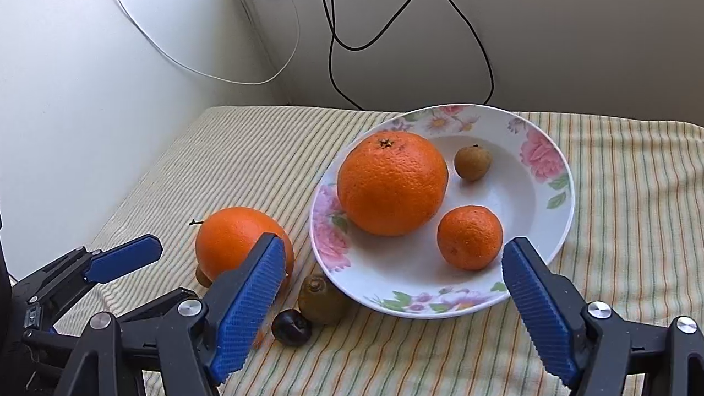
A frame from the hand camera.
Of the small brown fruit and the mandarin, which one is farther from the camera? My answer is the small brown fruit.
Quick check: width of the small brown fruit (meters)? Best guess: 0.026 m.
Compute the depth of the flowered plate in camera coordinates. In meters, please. It's 0.162 m away.
